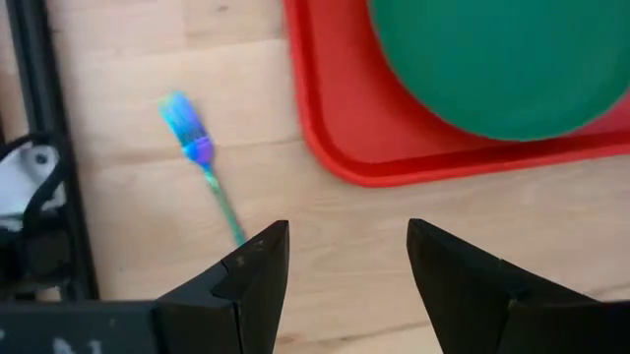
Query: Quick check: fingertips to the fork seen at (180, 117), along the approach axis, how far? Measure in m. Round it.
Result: 0.18 m
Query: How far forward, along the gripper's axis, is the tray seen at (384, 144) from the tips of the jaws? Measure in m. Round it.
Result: 0.19 m
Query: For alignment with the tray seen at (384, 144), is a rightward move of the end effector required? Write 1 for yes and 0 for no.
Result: 1
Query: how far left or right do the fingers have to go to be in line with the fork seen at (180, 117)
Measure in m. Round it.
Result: Left 0.13 m
